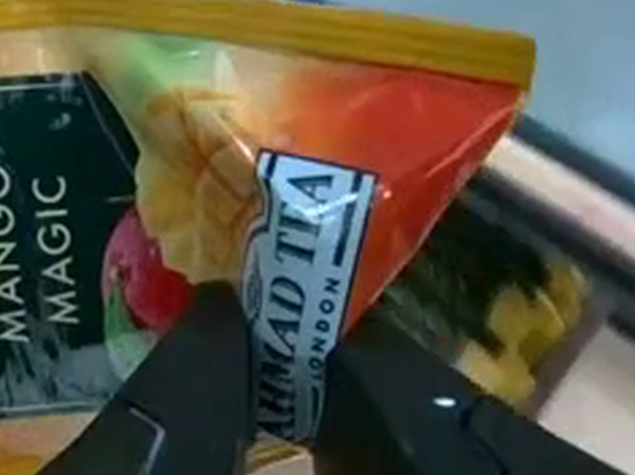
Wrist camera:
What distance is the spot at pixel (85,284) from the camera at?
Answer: The estimated depth of the spot at pixel (85,284) from the camera is 119 millimetres.
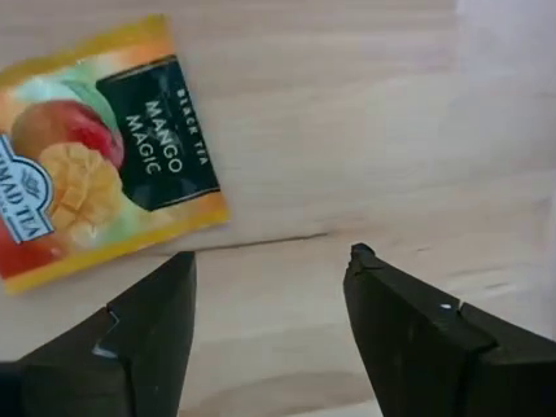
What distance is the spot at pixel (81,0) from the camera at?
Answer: The estimated depth of the spot at pixel (81,0) from the camera is 108 millimetres.
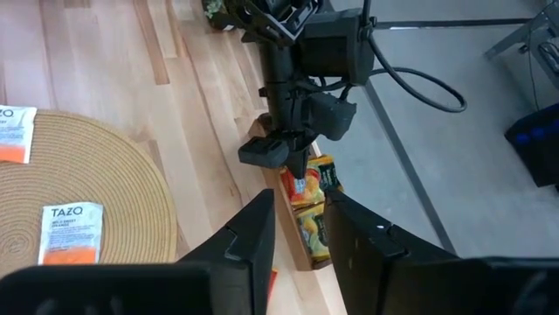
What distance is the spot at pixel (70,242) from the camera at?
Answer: The estimated depth of the spot at pixel (70,242) from the camera is 351 millimetres.
